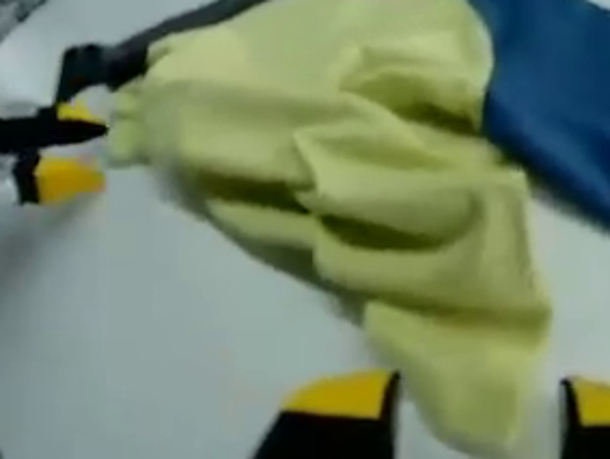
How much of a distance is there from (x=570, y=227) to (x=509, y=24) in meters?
0.15

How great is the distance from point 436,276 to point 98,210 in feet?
0.77

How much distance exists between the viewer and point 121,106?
1.174ft

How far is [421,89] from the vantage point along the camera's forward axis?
0.652ft

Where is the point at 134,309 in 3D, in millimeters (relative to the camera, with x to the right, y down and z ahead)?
(-89, 41, 217)

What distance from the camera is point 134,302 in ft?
0.72

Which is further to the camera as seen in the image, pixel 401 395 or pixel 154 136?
pixel 154 136

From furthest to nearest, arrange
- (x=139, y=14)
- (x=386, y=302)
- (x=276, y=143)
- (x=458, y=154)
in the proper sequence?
(x=139, y=14), (x=276, y=143), (x=458, y=154), (x=386, y=302)

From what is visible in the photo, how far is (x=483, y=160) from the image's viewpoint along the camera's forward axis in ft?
0.57

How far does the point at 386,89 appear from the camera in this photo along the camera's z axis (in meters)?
0.21

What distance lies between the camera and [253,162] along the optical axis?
206 millimetres

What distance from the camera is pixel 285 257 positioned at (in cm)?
19.4

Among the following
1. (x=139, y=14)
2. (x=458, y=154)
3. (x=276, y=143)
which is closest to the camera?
(x=458, y=154)

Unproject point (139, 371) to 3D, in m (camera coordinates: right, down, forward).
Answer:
(-0.081, 0.065, 0.194)

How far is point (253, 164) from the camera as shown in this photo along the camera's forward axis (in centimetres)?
20.6

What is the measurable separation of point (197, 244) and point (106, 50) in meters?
0.33

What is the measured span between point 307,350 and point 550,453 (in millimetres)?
91

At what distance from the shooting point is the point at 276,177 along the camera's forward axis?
19.9 cm

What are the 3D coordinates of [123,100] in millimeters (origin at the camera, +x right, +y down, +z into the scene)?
(-165, -101, 364)

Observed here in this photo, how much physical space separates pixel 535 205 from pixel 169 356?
0.552 feet

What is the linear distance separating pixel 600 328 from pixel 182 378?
162 millimetres

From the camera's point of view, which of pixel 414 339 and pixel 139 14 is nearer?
pixel 414 339

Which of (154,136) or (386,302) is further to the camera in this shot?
(154,136)
